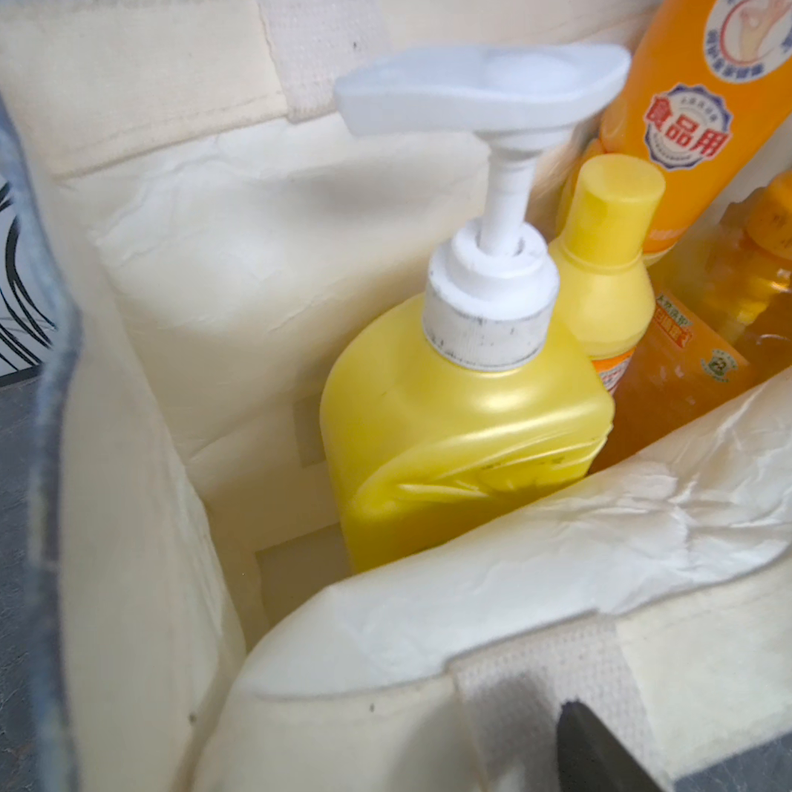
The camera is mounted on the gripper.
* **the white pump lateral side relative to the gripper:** Right.
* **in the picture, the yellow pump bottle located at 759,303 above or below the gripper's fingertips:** Above.
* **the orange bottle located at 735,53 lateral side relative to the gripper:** Right.
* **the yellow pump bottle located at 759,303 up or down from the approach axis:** Up.
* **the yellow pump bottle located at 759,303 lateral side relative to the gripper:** Right.
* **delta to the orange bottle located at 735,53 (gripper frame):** 0.097 m right, 0.117 m up, 0.114 m forward.
